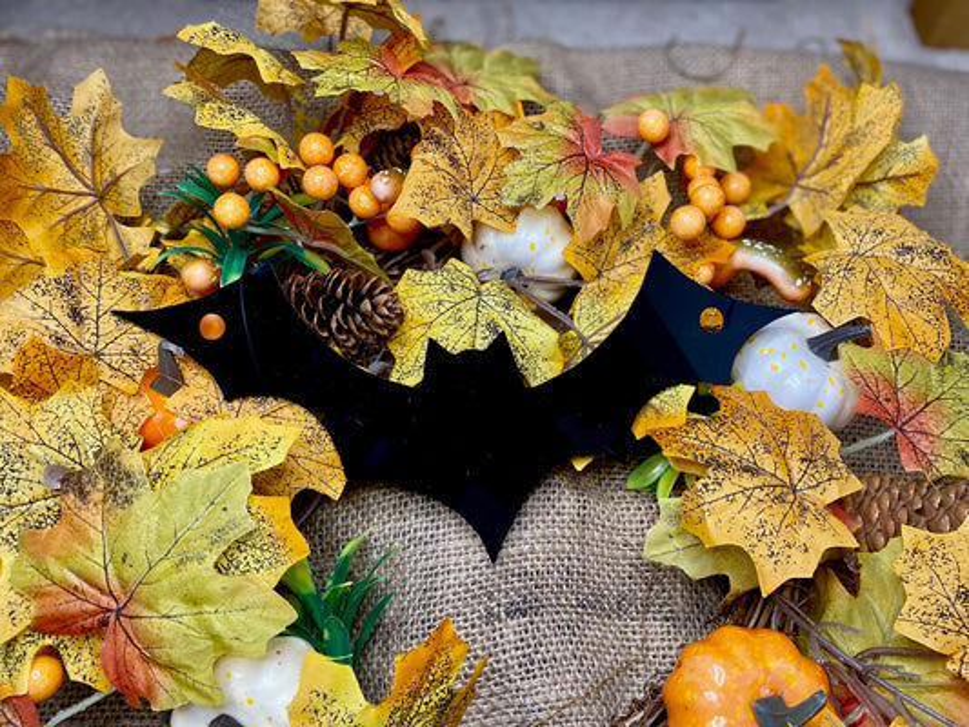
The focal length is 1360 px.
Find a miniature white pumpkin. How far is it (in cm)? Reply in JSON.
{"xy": [797, 369], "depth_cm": 48.4}
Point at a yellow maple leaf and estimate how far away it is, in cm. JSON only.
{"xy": [762, 484], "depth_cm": 45.9}
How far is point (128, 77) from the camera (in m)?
0.568
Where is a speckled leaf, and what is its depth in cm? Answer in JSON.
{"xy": [151, 584], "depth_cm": 41.6}
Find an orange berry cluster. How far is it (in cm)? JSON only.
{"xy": [711, 202], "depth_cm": 51.4}
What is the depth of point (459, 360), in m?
0.461
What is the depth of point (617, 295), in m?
0.492
